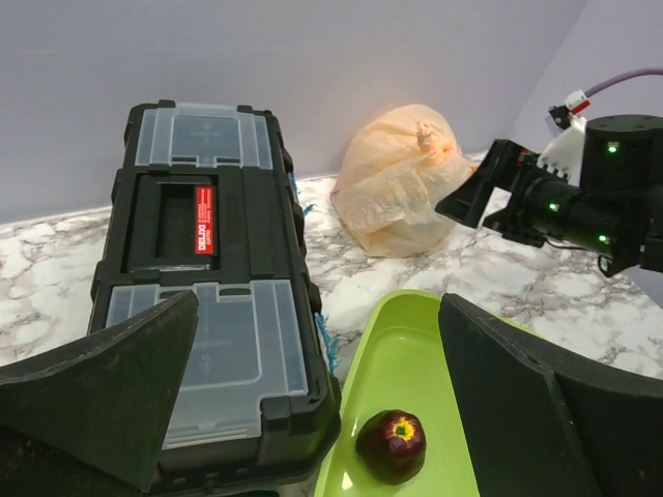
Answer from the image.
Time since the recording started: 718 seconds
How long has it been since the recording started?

It has been 718 seconds since the recording started.

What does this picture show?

A black toolbox with clear lids, a knotted plastic bag and a green container holding a dark purple round object sit on a marbled surface, with black gripper fingers in front and a robot arm at the right.

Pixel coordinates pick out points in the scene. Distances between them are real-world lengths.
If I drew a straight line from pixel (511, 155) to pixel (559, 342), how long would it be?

About 35.4 cm.

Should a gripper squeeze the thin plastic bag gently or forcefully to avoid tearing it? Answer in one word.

Gently

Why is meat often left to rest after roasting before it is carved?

Resting helps the meat keep more of its juices when it is cut.

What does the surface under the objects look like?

It is a white surface with a grey marble pattern.

